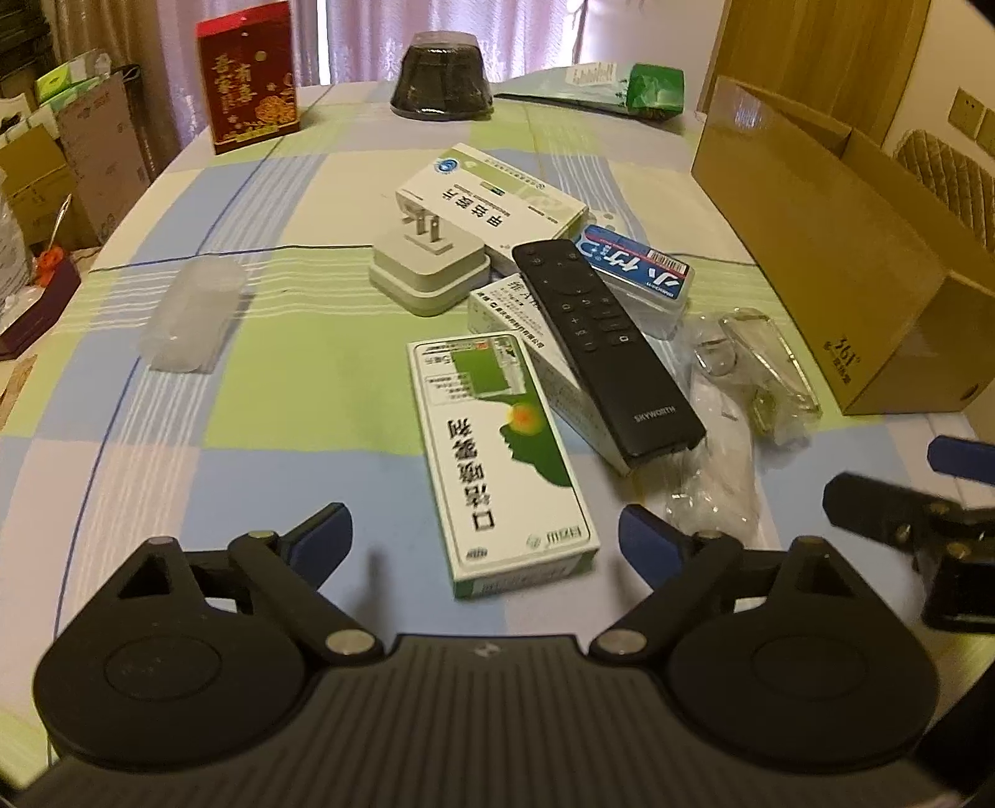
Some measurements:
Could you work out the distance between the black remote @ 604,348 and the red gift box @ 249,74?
46.4 centimeters.
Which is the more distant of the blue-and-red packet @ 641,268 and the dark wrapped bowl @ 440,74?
The dark wrapped bowl.
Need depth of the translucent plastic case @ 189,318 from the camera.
22.9 centimeters.
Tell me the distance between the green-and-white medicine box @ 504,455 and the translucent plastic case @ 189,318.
19.9 centimeters.
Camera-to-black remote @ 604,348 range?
20.6 centimeters.
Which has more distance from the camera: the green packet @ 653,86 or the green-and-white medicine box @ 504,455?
The green packet.
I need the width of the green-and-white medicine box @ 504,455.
5.4 centimeters.
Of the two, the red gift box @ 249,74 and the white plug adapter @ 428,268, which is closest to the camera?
The white plug adapter.
